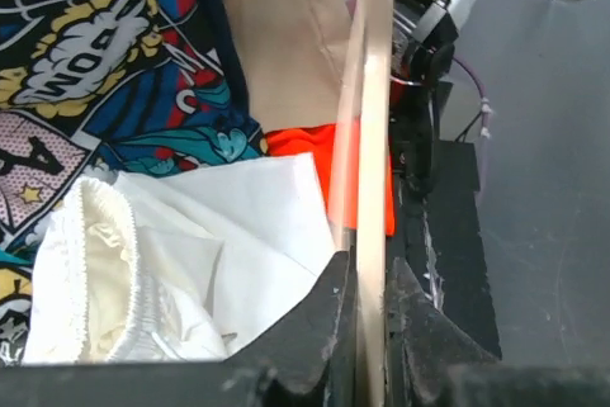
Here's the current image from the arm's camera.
left or right from the jaws to the comic-print garment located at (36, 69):
left
end effector approach distance the comic-print garment:
244 mm
